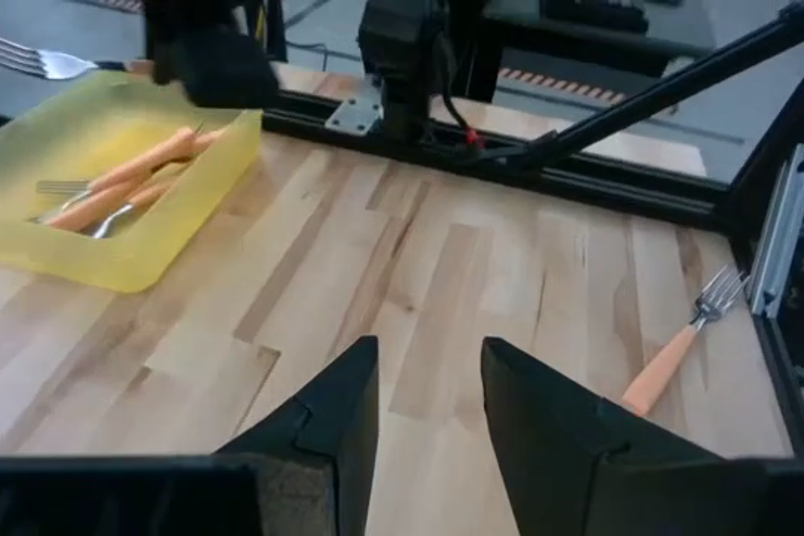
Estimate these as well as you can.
* **the fork at column 722, row 289 lateral displacement from the fingertips:** Right 11.6 inches
* **the fork at column 722, row 289 ahead of fingertips along the gripper's pointing direction:** 12.2 inches
